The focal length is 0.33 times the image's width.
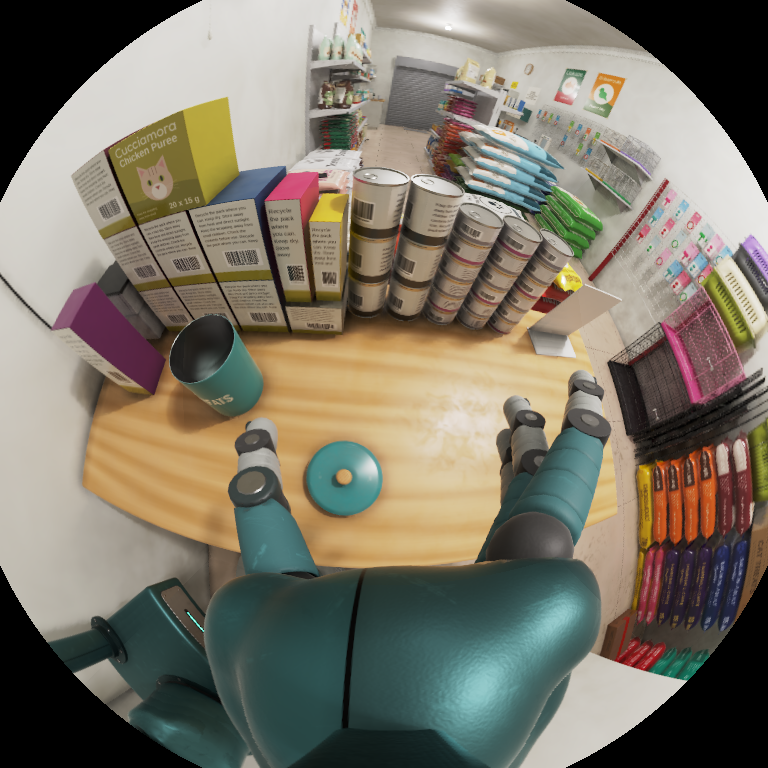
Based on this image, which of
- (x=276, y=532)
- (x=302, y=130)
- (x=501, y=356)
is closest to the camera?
(x=276, y=532)

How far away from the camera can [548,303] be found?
0.73 metres

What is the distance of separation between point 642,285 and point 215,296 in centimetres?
294.5

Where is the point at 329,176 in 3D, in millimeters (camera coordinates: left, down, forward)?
(315, -1201, 1118)

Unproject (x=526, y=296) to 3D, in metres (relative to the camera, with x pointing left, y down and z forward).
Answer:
(-0.262, -0.161, 0.402)

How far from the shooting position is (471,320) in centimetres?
48.2

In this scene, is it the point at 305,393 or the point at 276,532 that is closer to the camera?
the point at 276,532

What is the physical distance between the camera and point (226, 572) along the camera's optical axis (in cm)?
73.6

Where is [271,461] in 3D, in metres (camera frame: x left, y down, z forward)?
(0.053, 0.036, 0.108)

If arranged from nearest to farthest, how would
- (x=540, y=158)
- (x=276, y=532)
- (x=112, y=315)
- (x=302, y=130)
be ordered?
(x=276, y=532)
(x=112, y=315)
(x=540, y=158)
(x=302, y=130)

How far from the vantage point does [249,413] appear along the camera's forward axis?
1.241 ft

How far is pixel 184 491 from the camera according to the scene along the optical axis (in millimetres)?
305

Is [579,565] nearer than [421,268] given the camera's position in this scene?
Yes

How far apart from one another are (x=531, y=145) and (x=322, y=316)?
2121mm

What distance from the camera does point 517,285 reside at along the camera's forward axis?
402 millimetres

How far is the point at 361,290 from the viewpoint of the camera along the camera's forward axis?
415 mm

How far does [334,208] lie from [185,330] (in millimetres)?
266

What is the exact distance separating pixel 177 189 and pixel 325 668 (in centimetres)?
37.9

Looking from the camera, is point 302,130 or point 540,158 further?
point 302,130

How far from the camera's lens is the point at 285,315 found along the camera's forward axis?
41.2cm

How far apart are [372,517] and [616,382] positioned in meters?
2.12

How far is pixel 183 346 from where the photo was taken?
0.29 meters

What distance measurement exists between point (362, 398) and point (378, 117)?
6661mm
